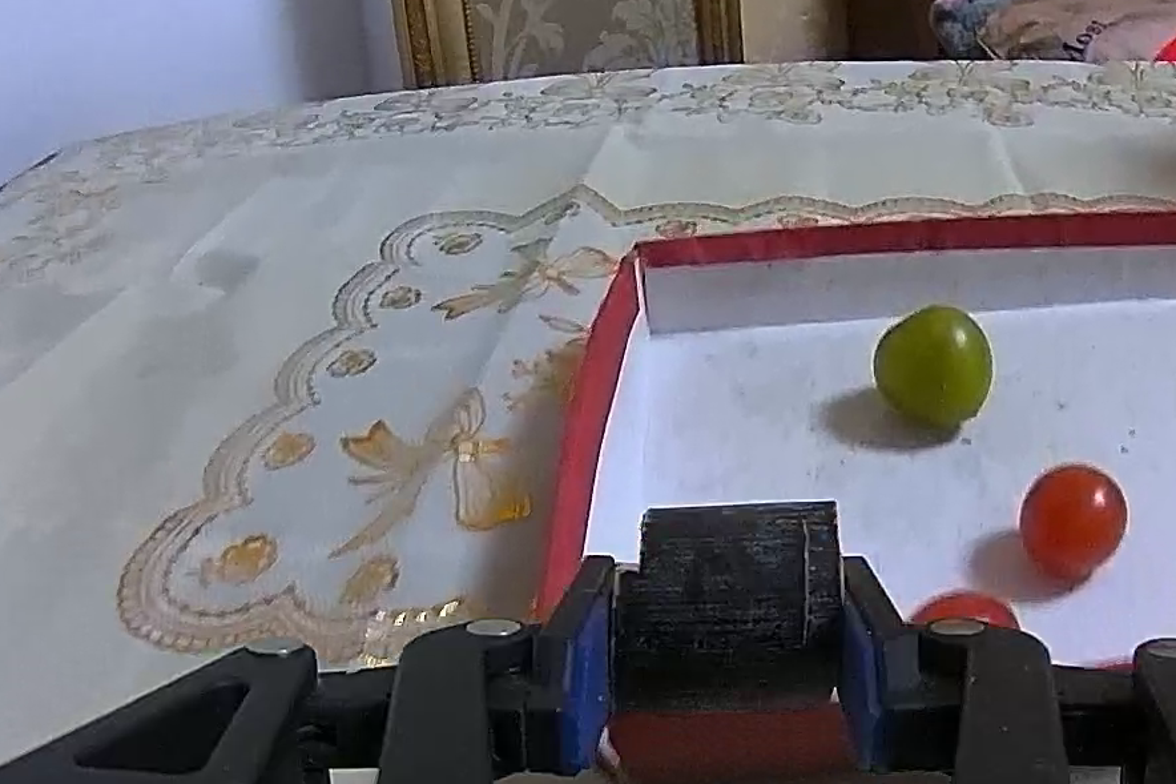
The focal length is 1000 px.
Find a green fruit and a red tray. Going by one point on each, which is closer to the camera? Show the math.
Green fruit: pixel (935, 353), depth: about 27.3 cm
Red tray: pixel (1158, 348), depth: about 31.4 cm
Compare the depths: 27.3 < 31.4
Answer: green fruit
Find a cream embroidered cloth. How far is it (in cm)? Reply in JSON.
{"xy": [204, 389], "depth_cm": 33.0}
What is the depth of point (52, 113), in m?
0.739
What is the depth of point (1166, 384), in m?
0.296
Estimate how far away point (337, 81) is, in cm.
93.2
